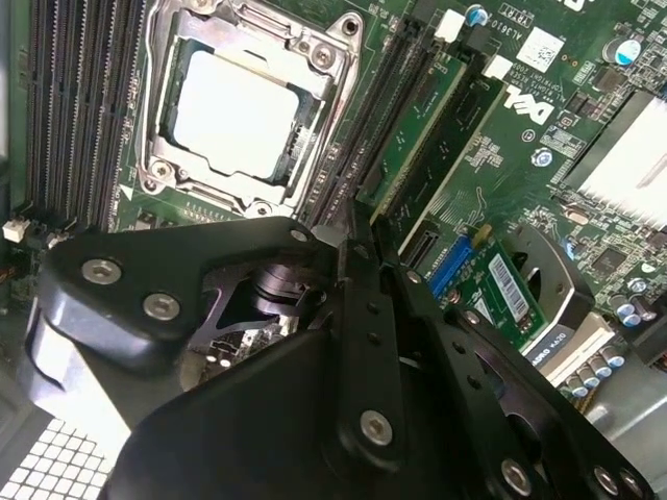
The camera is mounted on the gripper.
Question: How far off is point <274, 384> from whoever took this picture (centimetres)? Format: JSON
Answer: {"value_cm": 7.3}

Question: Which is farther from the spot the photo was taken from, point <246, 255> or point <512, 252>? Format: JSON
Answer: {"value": "point <512, 252>"}

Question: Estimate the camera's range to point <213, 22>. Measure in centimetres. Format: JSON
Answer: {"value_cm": 14.6}

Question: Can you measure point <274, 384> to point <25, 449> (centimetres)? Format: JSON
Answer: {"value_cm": 18.4}

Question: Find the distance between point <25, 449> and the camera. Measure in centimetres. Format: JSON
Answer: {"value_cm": 18.6}

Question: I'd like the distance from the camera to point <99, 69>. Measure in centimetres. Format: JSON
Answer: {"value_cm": 15.9}

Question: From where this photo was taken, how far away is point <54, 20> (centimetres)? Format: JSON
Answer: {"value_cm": 15.1}

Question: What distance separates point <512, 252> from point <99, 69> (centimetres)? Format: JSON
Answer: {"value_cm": 17.6}

